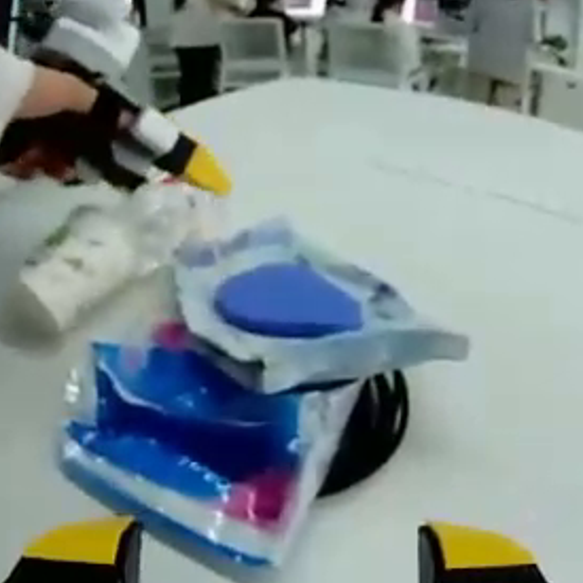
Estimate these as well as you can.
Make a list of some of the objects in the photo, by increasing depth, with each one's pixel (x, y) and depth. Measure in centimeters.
blue plastic package: [391, 336], 18.7 cm
blue plastic package: [162, 435], 20.1 cm
white office chair: [365, 54], 229.1 cm
white office chair: [253, 49], 261.1 cm
white office chair: [162, 62], 338.3 cm

